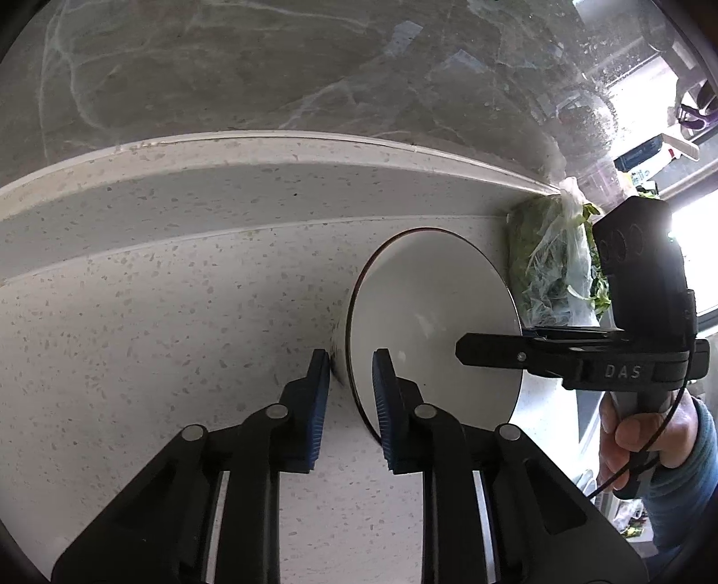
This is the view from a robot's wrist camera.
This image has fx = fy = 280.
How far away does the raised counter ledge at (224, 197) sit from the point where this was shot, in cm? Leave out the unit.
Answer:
12.2
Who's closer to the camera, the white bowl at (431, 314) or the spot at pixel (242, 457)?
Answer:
spot at pixel (242, 457)
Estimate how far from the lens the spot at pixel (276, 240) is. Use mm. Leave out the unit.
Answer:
162
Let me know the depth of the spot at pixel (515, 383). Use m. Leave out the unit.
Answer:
0.144
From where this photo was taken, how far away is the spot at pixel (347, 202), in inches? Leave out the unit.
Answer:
6.8
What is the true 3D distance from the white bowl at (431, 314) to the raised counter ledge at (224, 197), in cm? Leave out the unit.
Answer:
13.4
